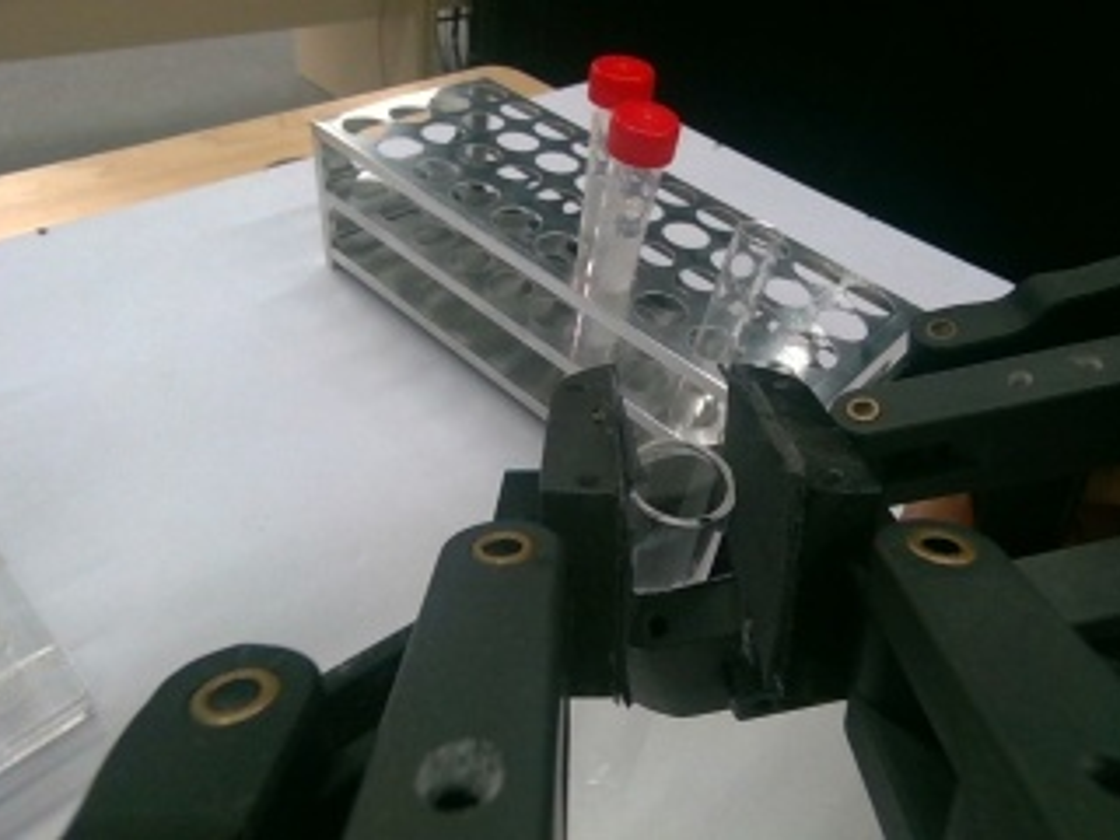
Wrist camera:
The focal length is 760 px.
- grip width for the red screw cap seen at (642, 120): 1.9 cm.
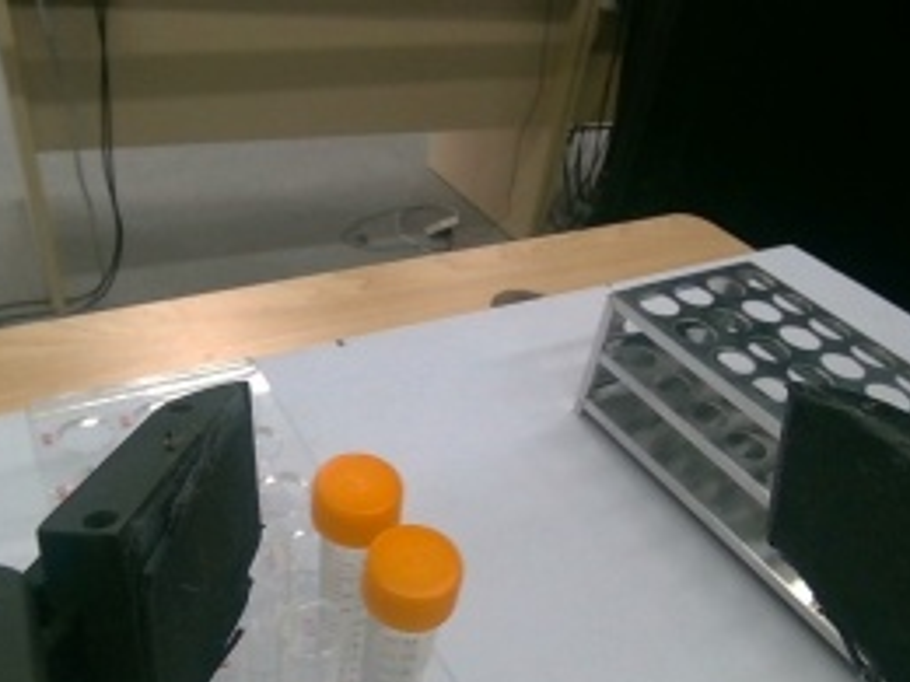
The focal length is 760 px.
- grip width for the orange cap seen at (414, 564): 2.0 cm.
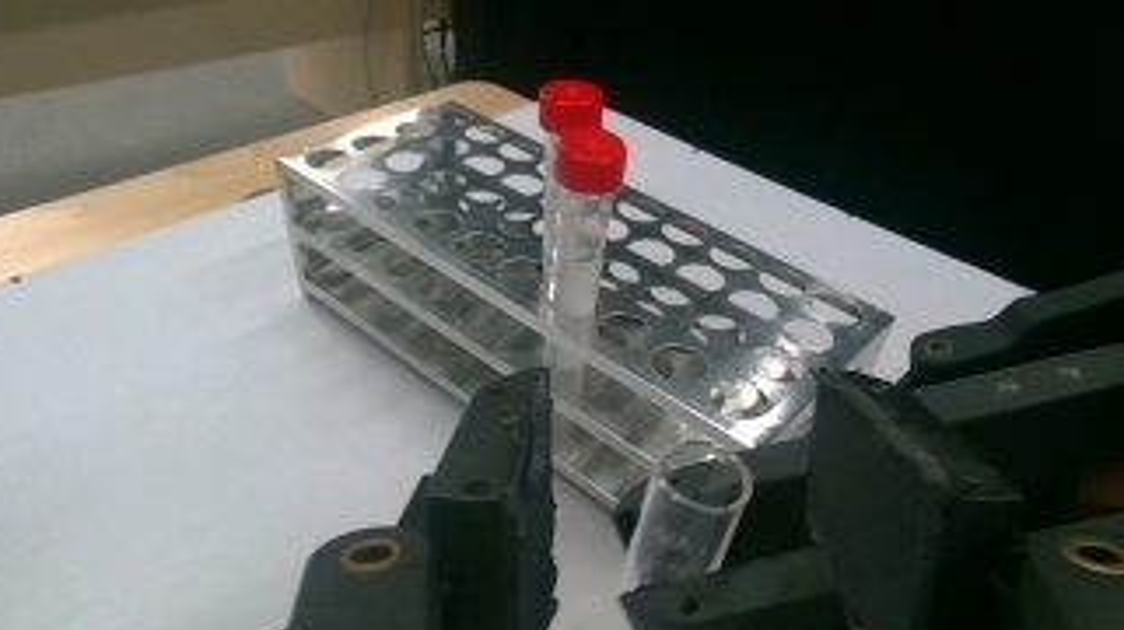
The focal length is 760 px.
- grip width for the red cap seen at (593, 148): 1.9 cm.
